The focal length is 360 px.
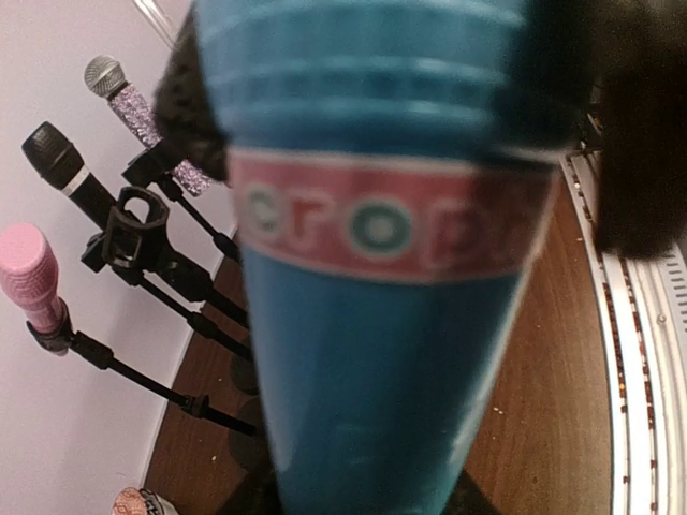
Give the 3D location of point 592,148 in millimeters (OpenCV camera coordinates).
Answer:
(382, -192, 470)

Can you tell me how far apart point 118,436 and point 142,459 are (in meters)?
0.071

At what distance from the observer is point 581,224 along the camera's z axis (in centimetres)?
42.0

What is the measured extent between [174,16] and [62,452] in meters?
0.970

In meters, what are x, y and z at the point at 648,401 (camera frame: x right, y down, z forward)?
(0.301, 0.136, 0.266)

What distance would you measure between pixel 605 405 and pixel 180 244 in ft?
2.612

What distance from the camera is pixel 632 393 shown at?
0.281 meters

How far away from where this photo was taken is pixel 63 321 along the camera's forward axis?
0.243 metres

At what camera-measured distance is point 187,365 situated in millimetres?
634

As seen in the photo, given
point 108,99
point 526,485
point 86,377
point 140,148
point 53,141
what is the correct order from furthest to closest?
1. point 140,148
2. point 86,377
3. point 108,99
4. point 526,485
5. point 53,141

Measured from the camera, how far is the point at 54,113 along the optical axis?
47.2cm

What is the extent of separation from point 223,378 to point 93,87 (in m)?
0.483

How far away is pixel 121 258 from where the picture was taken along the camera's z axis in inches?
7.88

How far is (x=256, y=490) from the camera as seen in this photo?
2.55 inches

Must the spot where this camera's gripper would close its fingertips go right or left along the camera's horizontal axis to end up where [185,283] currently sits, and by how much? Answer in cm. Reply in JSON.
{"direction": "left", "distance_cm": 12.1}

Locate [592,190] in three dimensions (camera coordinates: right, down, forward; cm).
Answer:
(34.7, -11.4, 44.0)

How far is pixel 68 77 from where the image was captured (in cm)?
48.9

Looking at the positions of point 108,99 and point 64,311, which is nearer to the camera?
point 64,311

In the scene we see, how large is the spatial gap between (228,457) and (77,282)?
39.7 centimetres

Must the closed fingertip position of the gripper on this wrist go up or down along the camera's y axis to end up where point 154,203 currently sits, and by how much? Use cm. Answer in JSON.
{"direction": "up", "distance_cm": 9.5}

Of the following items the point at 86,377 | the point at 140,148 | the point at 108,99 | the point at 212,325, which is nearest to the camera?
the point at 108,99

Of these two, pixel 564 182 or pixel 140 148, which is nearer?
pixel 564 182

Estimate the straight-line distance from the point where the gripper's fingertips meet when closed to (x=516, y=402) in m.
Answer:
0.317

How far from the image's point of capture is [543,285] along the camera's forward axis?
0.403 metres

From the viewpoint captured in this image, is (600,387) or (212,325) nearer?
(600,387)

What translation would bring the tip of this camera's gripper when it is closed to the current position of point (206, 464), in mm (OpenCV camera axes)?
(-230, 252, 384)

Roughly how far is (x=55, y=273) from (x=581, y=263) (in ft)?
1.723
